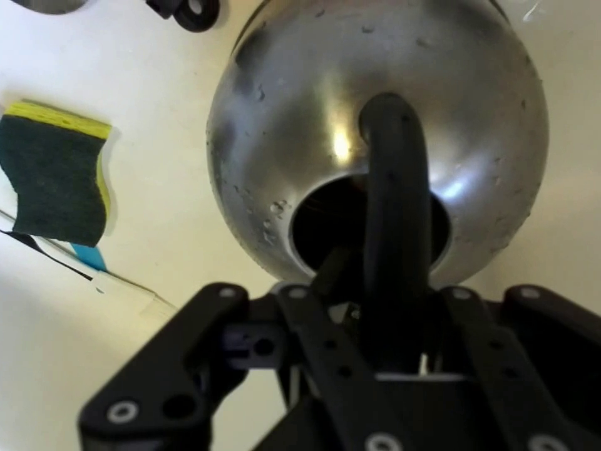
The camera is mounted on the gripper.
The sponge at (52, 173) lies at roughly 336 mm from the camera.
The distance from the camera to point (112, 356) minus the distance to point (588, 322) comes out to 377 mm.
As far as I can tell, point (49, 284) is 446 mm from the camera.
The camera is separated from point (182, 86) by 313 mm.
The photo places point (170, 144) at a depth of 345 mm.
